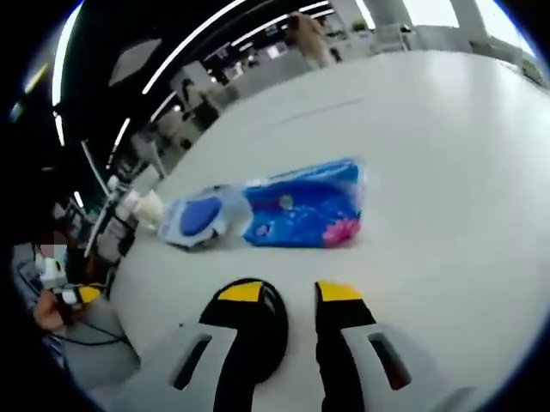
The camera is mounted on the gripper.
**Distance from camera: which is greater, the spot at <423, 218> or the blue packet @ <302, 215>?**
the blue packet @ <302, 215>

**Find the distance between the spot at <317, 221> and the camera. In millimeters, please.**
approximately 171 mm

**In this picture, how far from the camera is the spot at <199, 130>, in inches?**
approximately 144 in

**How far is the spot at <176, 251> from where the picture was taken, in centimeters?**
approximately 27 cm

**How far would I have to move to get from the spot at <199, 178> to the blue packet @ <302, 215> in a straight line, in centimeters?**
approximately 35 cm

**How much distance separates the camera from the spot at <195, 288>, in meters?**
approximately 0.20 m

